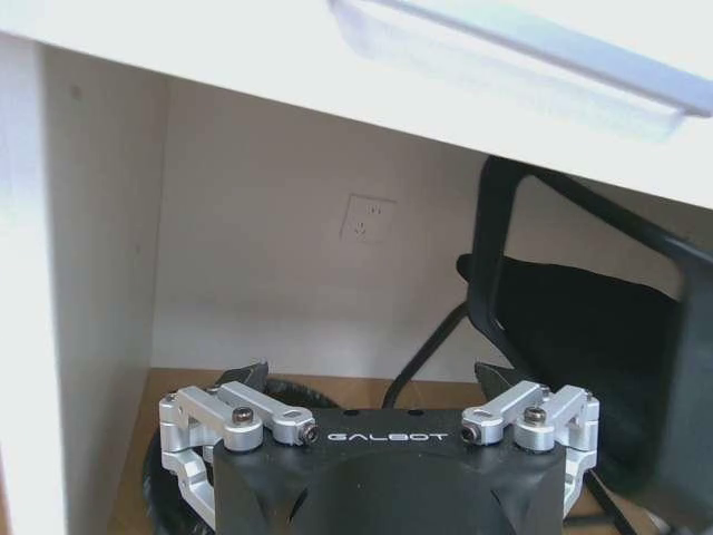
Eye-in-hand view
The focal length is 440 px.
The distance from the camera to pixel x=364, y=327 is 93.6 centimeters.
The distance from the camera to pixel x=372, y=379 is 102.0 centimeters.
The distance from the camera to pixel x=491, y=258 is 53.2 centimeters.
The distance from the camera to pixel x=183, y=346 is 85.8 centimeters.
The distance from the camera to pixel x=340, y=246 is 81.2 centimeters.
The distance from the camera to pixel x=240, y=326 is 86.4 centimeters.
